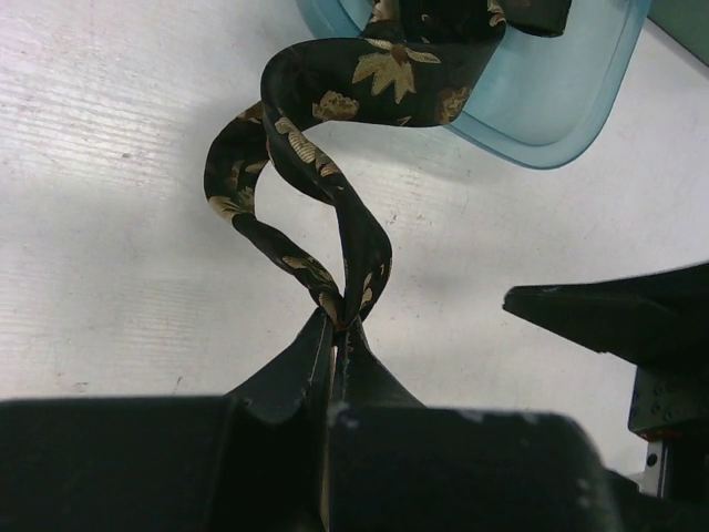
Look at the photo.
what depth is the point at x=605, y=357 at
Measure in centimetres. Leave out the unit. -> 50.0
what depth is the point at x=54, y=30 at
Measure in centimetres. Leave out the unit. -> 20.7
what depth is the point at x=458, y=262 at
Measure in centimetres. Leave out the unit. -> 36.2
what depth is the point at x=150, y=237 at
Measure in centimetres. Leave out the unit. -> 24.5
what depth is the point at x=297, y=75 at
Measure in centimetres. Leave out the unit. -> 15.9
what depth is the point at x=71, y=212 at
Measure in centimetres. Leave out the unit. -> 22.4
